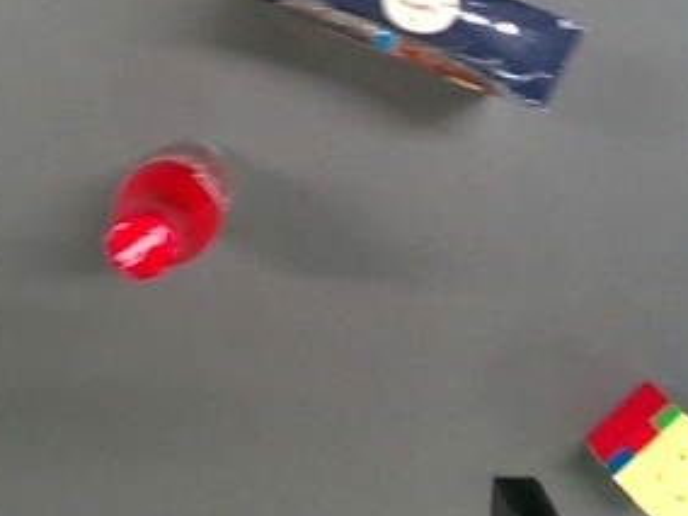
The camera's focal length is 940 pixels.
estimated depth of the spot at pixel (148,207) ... 15.3in
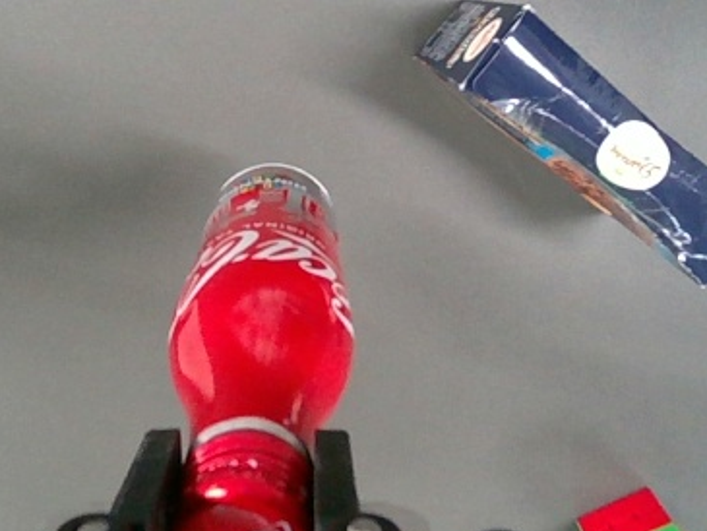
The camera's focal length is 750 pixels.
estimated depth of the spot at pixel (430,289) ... 19.1in
